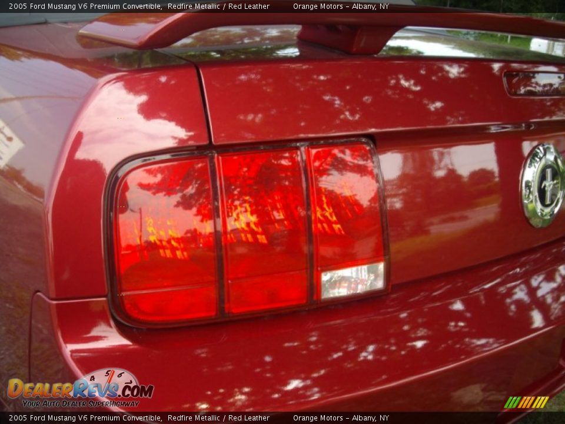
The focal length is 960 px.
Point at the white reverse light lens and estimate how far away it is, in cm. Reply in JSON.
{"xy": [352, 280], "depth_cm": 135.6}
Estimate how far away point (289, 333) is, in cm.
131.1
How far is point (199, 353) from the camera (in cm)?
126.8
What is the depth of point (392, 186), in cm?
137.8
